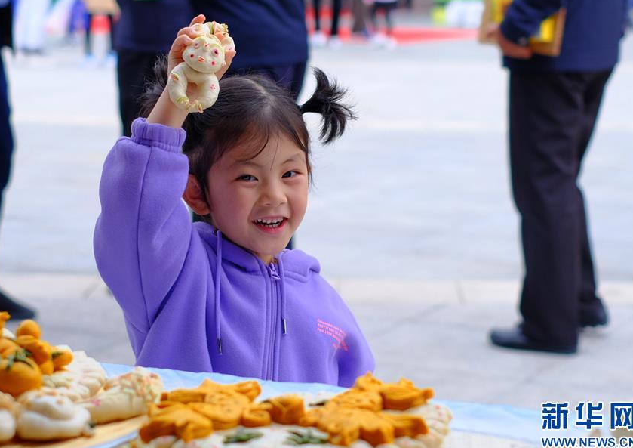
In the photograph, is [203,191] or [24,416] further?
[203,191]

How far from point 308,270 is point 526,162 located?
1.97 meters

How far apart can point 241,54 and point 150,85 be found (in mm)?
1336

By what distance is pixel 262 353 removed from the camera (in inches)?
74.2

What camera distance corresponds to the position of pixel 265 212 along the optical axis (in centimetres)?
186

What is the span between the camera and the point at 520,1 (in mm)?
3722

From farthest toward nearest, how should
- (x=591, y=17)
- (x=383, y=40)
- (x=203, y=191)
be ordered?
(x=383, y=40) → (x=591, y=17) → (x=203, y=191)

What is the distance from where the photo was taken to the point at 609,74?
3.94 meters

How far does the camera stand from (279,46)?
3.51 meters

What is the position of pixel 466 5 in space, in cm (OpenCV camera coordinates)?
(302, -439, 2175)

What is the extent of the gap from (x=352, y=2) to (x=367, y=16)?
1.03 m

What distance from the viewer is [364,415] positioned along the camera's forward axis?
4.07ft

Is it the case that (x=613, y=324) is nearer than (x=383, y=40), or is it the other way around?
(x=613, y=324)

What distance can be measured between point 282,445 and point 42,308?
11.4 ft

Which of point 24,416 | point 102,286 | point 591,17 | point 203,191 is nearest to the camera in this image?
point 24,416

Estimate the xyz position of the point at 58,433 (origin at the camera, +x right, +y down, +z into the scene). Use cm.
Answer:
(-30, 25, 127)

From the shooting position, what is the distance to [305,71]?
12.3 feet

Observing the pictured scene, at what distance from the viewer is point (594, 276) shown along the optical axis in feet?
13.9

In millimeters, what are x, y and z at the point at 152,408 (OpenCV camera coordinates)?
(-197, 220, 1293)

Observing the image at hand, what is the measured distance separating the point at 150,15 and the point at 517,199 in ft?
5.05

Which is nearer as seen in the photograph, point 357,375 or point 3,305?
point 357,375

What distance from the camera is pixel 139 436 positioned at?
1.27 metres

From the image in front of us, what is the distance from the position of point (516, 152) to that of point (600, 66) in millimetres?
418
